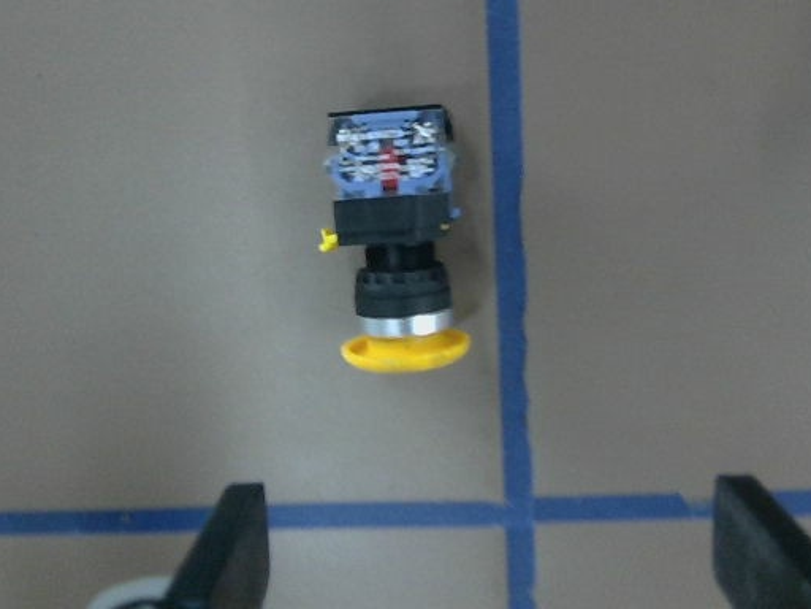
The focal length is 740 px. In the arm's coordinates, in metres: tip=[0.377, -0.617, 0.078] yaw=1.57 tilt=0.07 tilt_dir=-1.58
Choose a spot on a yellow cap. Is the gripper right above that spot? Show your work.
Yellow cap: at (369, 354)
Where the gripper would land: (486, 382)
Gap right in the image ≈ -0.033 m
Gap up in the image ≈ 0.017 m
Image right, in the arm's axes = (cos(yaw), sin(yaw)) = (cos(1.57), sin(1.57)) = (0.001, 1.000)
Image up, in the arm's axes = (-sin(yaw), cos(yaw)) = (-1.000, 0.001)
Move = gap right × image right + gap up × image up = -0.033 × (0.001, 1.000) + 0.017 × (-1.000, 0.001) = (-0.017, -0.033) m
Target = tip + move = (0.377, -0.617) + (-0.017, -0.033) = (0.360, -0.650) m
Length of the move = √((-0.017)² + (-0.033)²) = 0.037 m
Lined up (within 0.02 m)? 0.037 ≥ 0.02, so no
